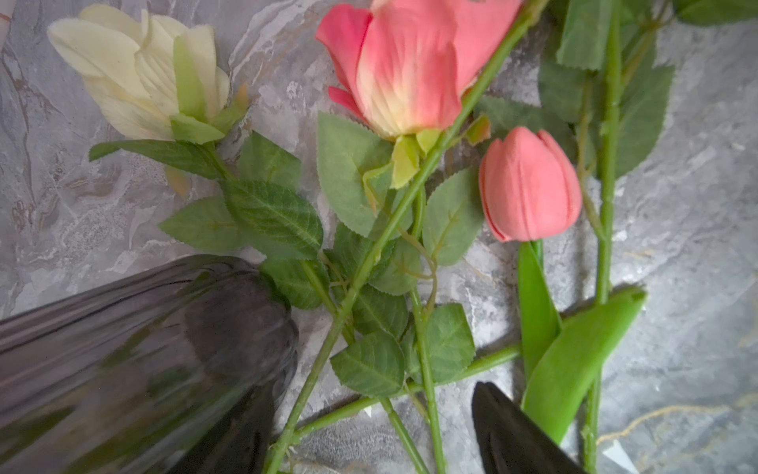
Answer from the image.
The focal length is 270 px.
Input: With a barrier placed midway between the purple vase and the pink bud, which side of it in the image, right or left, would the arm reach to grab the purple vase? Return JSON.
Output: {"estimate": "left"}
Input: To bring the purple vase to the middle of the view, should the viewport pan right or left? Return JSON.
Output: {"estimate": "left"}
